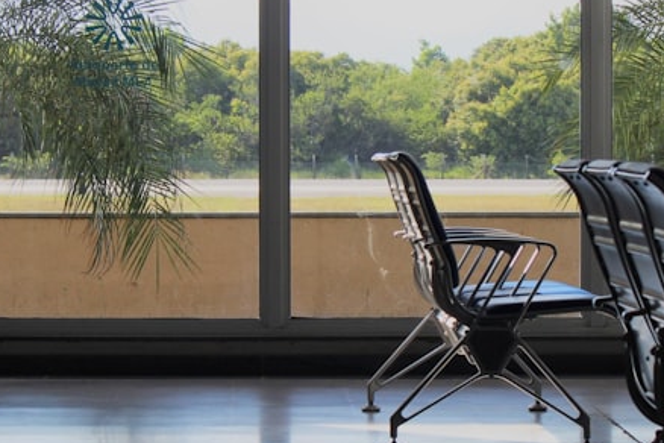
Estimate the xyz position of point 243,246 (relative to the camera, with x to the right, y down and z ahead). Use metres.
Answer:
(-0.42, 0.12, 8.33)

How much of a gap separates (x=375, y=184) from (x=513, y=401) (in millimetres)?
1573

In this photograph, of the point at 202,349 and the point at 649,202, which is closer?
the point at 649,202

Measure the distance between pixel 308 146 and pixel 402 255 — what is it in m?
0.68

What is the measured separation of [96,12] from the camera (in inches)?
327

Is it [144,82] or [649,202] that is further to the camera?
[144,82]

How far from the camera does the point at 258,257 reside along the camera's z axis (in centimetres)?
832

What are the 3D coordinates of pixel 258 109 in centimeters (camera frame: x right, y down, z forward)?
(-34, -52, 834)

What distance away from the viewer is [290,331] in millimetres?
8260

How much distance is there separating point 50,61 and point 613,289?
192 inches

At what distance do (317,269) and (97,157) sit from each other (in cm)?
115

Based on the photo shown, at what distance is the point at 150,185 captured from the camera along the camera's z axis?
833 cm

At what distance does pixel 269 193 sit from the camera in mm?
8308

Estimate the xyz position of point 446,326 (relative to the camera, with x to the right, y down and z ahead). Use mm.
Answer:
(407, 375, 6315)

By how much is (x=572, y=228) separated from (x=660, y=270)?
16.7ft

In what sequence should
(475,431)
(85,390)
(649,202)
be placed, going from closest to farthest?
(649,202)
(475,431)
(85,390)

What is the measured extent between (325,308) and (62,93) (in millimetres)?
1580

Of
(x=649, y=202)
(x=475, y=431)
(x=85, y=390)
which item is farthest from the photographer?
(x=85, y=390)

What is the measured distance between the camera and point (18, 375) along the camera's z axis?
8.16 m

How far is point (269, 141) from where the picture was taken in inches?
327

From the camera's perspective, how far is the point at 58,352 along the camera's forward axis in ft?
27.0

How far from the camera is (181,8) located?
8318 mm

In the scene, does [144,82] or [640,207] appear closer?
[640,207]
